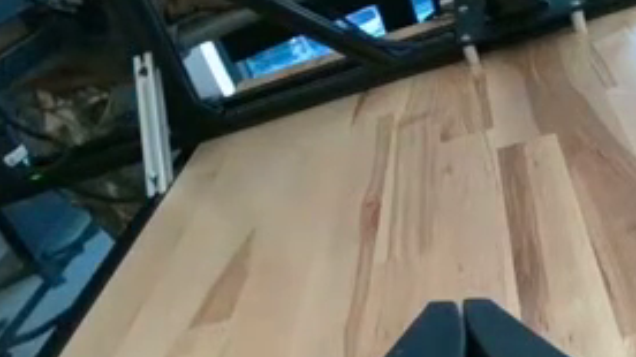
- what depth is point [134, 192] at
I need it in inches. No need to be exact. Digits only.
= 35
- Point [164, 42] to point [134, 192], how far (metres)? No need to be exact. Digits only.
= 0.20
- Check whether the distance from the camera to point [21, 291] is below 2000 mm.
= No.
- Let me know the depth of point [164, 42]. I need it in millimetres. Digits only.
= 783
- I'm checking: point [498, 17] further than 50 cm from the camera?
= Yes.
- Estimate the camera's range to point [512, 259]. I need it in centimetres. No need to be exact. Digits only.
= 42
